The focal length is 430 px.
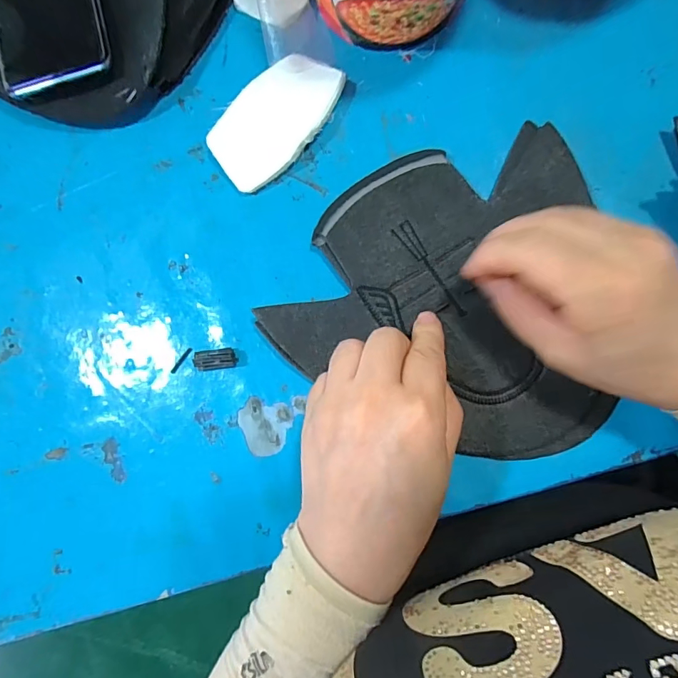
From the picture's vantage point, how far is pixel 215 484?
276 millimetres

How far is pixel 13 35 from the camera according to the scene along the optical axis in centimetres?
27.6

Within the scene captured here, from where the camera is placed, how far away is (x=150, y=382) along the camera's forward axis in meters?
0.285

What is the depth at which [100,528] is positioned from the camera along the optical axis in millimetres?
279

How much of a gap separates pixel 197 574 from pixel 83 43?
0.341 meters

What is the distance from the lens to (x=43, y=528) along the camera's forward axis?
0.282 m

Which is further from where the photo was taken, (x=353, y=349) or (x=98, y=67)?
(x=98, y=67)

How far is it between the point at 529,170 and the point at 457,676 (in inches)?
10.26

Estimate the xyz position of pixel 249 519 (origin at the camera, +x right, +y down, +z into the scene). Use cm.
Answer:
(-5.6, 11.3, 27.2)

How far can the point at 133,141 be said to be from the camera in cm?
29.4

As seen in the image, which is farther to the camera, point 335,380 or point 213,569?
point 213,569

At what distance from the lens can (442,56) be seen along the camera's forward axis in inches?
11.15

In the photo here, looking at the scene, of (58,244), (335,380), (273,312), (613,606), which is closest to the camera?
(613,606)

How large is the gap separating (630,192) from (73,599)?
43.2 cm

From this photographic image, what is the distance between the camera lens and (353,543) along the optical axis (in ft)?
0.643

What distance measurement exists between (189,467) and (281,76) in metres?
0.256

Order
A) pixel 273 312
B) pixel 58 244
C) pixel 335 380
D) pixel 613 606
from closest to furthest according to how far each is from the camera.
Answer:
pixel 613 606 → pixel 335 380 → pixel 273 312 → pixel 58 244

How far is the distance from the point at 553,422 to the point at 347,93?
0.244 m

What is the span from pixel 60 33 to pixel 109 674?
1255mm

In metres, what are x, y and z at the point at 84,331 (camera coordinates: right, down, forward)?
(-0.169, -0.005, 0.289)

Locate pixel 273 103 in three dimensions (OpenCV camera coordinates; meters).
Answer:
(-0.041, -0.149, 0.276)

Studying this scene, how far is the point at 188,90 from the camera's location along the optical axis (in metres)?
0.296

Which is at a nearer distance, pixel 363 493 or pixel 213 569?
pixel 363 493
